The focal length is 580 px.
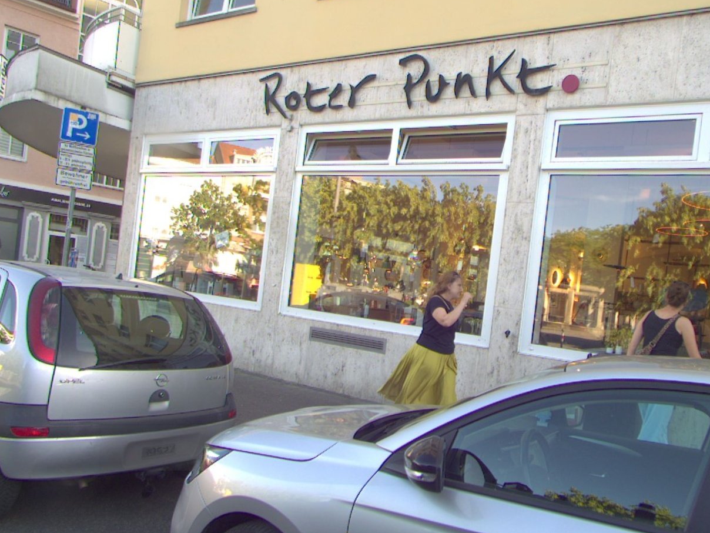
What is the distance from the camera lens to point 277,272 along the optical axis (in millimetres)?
8467

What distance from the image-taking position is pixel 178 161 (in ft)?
36.9

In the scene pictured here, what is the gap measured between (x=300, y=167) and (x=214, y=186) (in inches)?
159

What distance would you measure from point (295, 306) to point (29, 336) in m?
5.27

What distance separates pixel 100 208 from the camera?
2701 centimetres

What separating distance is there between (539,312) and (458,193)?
20.8ft

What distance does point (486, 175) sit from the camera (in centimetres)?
671

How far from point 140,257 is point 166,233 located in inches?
27.9

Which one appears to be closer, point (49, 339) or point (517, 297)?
point (49, 339)

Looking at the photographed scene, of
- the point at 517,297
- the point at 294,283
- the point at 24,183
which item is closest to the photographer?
the point at 517,297

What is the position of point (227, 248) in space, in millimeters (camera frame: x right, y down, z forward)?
(-2091, -268, 9944)

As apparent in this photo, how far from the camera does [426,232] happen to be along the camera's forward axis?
18680mm

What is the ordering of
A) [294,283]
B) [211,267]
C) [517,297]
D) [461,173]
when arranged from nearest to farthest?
[517,297]
[461,173]
[294,283]
[211,267]

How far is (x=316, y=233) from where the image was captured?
8.83m

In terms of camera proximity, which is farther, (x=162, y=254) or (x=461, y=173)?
(x=162, y=254)

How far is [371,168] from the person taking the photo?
7.65 meters

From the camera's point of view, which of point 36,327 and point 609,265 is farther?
point 609,265

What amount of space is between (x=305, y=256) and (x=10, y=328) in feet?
17.4

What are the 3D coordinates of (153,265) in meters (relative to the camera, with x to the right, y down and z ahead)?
(-3.58, 0.00, 10.87)

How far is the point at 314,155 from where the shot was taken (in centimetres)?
854

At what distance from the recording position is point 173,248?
1128cm

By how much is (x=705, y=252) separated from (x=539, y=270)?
34.4ft

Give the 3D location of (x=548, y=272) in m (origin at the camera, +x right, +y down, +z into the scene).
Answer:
(2.23, 0.06, 6.48)
